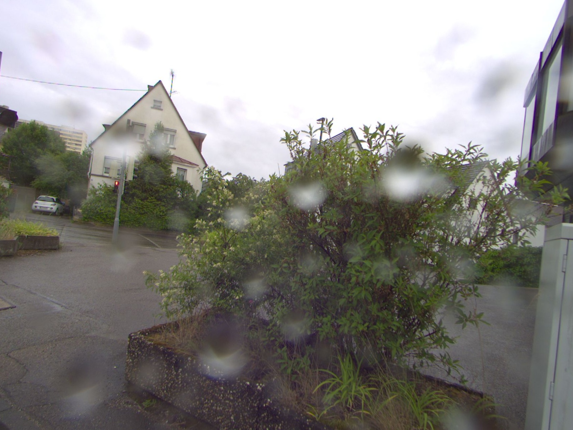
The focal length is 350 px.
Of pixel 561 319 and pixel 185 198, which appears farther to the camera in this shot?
pixel 185 198

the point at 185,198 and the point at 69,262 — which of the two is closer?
the point at 69,262

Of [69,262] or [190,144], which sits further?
[190,144]

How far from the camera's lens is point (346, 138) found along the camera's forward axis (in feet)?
8.33

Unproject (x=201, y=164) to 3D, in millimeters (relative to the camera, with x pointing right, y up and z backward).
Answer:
(-6812, 3883, -28167)

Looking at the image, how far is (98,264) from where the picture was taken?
740cm

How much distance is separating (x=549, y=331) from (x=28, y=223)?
11.5 metres

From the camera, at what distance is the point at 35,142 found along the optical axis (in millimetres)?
35696

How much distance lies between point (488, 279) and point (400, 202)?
0.77 m

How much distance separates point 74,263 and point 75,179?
25141mm

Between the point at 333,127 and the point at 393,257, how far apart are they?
3.05ft

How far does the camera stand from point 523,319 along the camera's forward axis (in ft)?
21.9

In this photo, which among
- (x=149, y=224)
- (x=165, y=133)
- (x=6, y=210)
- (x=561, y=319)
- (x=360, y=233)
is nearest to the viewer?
(x=360, y=233)

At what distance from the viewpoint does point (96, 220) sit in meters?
22.8

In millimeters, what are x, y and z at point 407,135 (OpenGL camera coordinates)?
(744, 471, -2248)

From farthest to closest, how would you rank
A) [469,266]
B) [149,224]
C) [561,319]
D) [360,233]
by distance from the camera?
[149,224] > [561,319] > [469,266] > [360,233]

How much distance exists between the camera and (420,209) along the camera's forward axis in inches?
81.0

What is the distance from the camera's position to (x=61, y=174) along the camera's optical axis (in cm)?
2805

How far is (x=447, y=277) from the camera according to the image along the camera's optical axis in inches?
87.7

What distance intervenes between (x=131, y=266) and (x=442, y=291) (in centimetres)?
705

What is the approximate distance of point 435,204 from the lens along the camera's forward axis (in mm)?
1873

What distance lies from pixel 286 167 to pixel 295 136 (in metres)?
34.0

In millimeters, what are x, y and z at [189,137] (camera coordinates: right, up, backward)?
(-7745, 5946, -27845)
